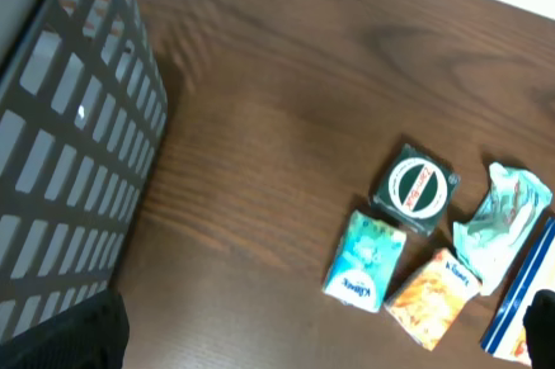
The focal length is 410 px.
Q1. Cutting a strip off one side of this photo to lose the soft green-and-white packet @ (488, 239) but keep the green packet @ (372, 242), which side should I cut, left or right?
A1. right

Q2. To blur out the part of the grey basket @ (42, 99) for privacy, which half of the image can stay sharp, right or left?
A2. right

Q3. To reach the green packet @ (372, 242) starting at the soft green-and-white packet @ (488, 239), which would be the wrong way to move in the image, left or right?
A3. right

